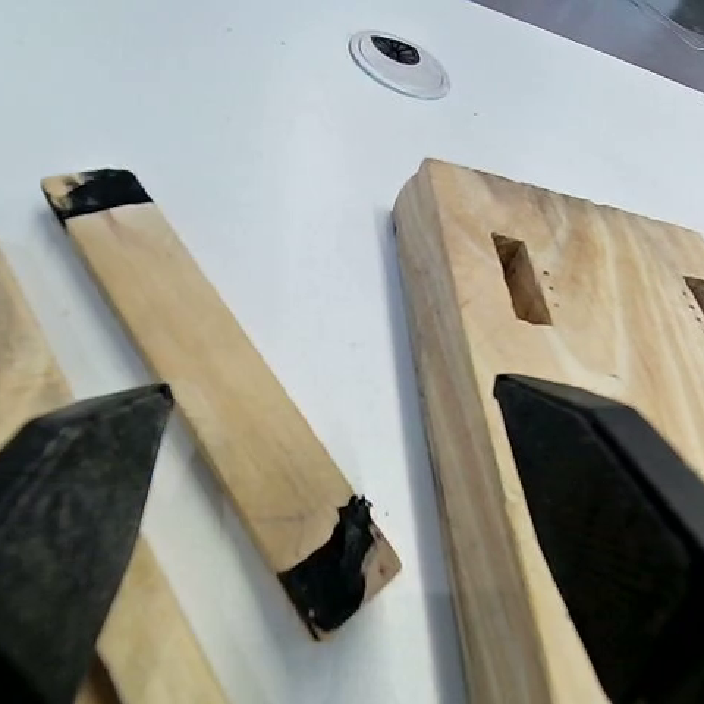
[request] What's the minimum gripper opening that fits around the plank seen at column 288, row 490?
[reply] Something like 3.0 centimetres.
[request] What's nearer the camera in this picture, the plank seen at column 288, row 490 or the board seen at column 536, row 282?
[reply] I'd say the plank.
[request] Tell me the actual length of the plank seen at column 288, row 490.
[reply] It's about 16.4 centimetres long.
